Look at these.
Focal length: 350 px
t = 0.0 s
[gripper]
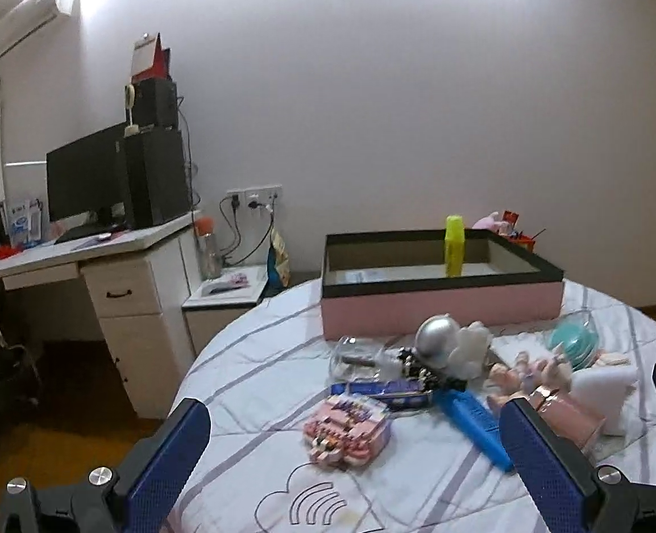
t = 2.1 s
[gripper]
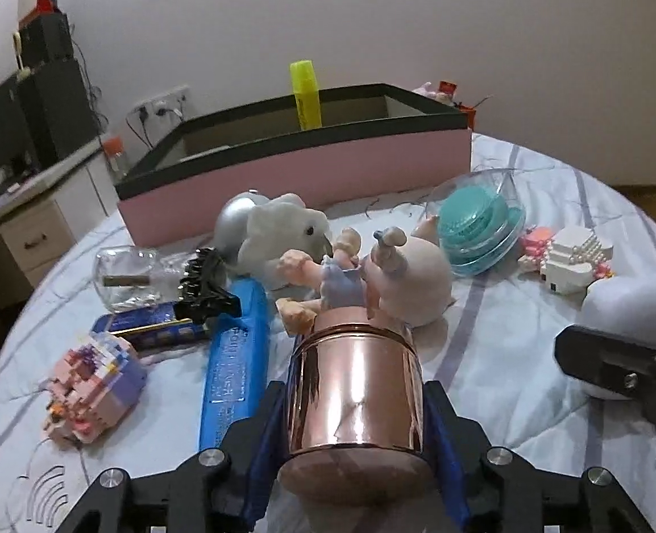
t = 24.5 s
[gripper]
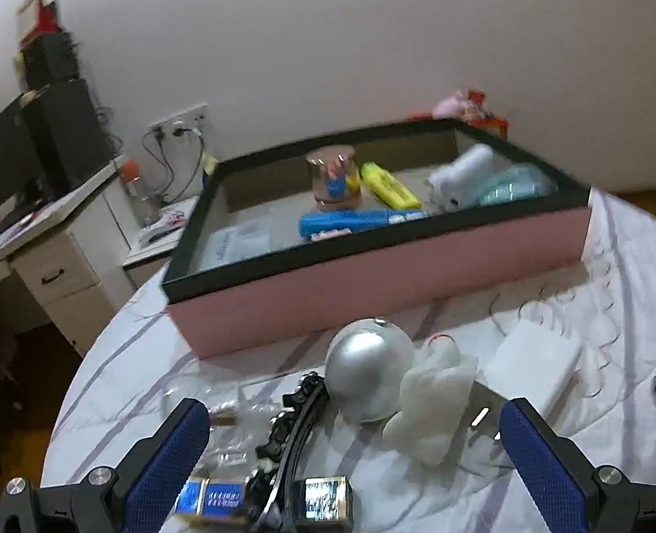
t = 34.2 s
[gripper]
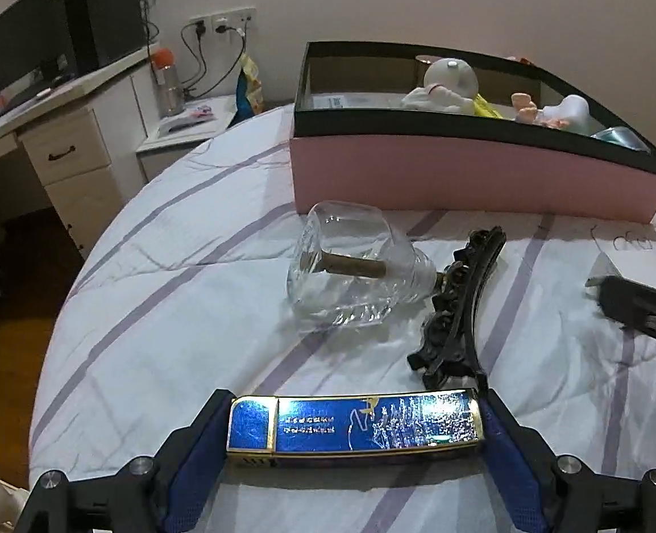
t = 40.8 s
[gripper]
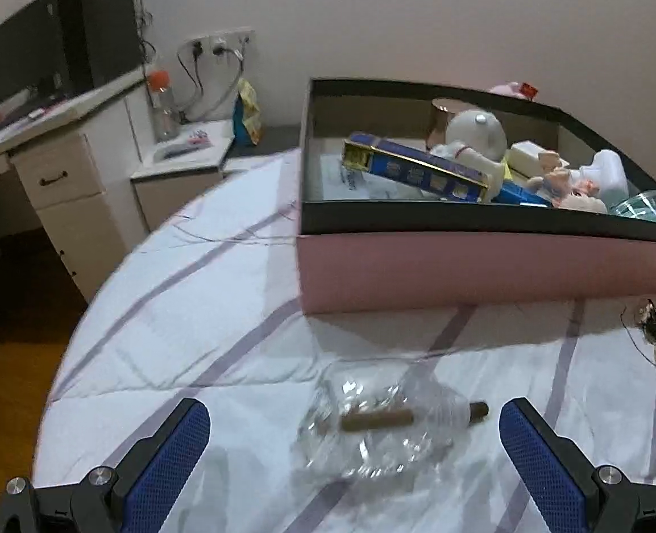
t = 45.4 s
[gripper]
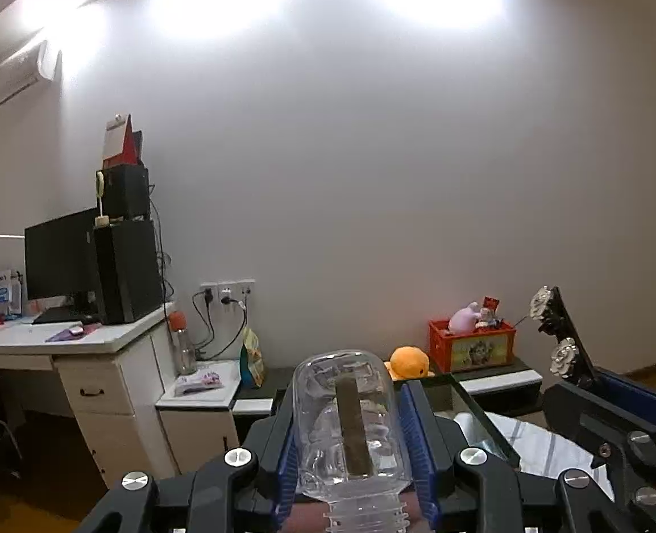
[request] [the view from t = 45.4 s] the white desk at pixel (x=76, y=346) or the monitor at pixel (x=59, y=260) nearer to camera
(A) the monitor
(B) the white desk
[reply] B
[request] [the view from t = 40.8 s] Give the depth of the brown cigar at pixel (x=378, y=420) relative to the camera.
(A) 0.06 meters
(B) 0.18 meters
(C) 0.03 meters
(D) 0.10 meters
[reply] D
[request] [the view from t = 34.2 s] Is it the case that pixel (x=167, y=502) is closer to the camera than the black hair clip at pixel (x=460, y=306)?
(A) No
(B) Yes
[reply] B
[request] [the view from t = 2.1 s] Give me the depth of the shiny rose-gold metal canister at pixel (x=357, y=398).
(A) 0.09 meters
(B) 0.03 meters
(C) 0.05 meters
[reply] A
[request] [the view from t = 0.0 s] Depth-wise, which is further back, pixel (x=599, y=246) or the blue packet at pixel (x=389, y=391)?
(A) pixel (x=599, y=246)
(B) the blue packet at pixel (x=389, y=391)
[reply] A
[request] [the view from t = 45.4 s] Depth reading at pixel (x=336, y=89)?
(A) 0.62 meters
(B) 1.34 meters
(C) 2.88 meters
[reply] B
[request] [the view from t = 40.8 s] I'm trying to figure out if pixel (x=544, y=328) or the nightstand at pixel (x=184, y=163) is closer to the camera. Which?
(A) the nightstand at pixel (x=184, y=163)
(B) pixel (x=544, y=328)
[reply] B
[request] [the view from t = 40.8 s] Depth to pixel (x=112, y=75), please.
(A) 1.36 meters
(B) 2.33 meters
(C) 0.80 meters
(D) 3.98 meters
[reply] C
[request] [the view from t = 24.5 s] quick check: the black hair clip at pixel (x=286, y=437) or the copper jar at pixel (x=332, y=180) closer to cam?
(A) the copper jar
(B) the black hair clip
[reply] B
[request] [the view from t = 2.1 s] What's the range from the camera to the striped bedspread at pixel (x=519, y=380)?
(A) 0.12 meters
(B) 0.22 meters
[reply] A
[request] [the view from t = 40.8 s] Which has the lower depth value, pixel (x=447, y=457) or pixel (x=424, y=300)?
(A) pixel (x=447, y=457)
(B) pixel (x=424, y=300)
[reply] A
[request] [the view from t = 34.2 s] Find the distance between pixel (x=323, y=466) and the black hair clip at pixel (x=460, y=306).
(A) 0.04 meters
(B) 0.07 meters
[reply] B
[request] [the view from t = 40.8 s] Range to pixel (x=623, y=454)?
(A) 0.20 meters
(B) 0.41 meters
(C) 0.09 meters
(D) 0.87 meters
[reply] C
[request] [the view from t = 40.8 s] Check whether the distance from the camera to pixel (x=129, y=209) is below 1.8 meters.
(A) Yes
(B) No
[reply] A
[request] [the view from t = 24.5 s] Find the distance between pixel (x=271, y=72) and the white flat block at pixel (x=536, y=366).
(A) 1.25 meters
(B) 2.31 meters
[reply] A
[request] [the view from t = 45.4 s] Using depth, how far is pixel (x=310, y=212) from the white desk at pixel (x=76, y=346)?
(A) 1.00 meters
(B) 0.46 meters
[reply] A
